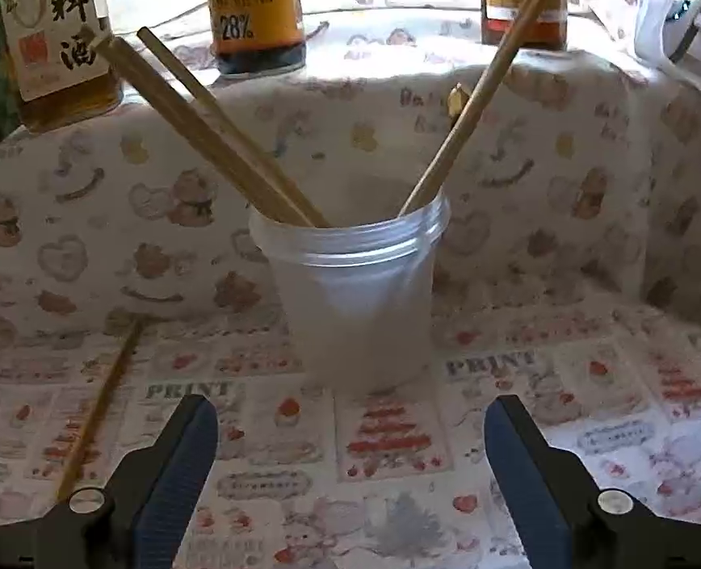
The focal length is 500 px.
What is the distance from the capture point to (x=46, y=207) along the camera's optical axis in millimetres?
264

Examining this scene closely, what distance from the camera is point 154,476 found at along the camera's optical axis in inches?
3.17

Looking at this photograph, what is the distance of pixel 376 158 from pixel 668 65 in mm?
215

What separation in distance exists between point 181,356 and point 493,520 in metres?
0.208

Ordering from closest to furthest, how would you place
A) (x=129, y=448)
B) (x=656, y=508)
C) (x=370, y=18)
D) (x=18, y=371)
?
(x=656, y=508), (x=129, y=448), (x=18, y=371), (x=370, y=18)

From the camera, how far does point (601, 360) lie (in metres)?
0.263

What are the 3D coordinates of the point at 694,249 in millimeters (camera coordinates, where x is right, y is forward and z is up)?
(282, 336, 27)

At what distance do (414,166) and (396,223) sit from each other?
8.8cm

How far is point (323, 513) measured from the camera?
0.202 meters

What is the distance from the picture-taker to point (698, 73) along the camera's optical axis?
0.869ft

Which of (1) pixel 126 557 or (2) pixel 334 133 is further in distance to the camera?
(2) pixel 334 133

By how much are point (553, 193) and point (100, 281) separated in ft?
1.001

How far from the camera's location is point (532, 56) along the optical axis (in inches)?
10.73

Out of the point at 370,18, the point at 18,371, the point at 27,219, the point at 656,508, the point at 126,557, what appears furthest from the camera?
the point at 370,18

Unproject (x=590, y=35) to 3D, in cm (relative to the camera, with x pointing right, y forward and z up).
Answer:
(19.4, 33.0, 20.1)

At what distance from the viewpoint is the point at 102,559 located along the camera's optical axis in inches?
2.46

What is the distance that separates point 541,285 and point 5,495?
0.365m

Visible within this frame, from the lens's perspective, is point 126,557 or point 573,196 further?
point 573,196

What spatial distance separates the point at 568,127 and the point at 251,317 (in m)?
0.241

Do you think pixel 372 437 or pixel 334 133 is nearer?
pixel 372 437

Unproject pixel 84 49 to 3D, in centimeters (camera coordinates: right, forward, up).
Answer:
(-15.8, 23.8, 13.8)

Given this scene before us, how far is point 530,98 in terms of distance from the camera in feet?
0.881

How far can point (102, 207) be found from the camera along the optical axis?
10.71 inches
